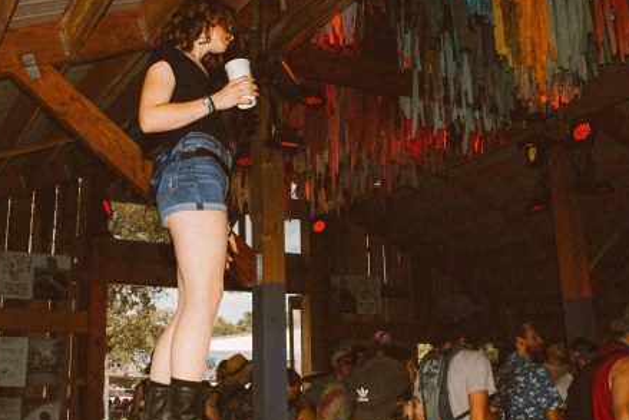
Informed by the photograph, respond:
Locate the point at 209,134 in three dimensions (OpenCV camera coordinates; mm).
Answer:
(-331, -240, 2318)

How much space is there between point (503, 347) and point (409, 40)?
14.4 feet

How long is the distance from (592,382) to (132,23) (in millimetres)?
3560

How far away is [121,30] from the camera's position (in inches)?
192

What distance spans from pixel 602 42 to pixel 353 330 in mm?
8948

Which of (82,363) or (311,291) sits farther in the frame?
(311,291)

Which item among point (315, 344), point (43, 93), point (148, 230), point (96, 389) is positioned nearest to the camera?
point (43, 93)

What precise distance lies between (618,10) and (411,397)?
3374 mm

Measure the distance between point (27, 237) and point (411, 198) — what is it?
6.35m

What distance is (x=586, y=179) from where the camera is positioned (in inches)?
329

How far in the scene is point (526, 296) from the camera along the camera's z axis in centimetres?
1413

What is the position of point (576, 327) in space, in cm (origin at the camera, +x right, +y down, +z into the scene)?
(270, 120, 798)

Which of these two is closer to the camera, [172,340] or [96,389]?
[172,340]

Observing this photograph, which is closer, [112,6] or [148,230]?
[112,6]

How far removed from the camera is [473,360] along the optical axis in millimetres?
3510

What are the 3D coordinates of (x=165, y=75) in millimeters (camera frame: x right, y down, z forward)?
(-469, -424, 2289)

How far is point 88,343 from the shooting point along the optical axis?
413 inches

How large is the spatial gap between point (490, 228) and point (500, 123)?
6.14m

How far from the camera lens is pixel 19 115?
6696mm

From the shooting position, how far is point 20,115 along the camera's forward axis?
669 cm

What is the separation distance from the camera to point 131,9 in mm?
4969

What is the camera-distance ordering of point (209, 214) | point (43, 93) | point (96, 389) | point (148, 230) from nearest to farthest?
point (209, 214)
point (43, 93)
point (96, 389)
point (148, 230)

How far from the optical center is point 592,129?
8230 mm
